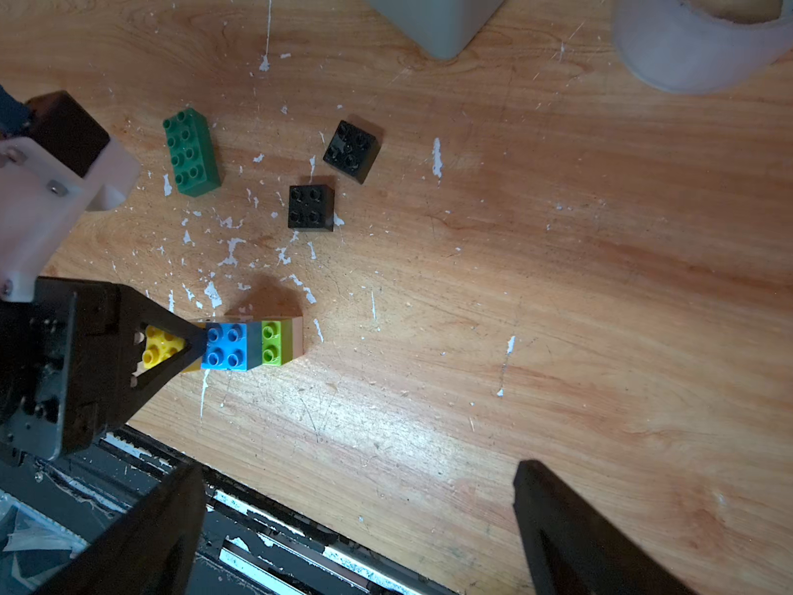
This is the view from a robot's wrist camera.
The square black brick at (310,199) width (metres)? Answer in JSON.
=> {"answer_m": 0.036}
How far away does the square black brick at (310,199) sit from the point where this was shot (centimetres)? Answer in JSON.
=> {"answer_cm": 25.9}
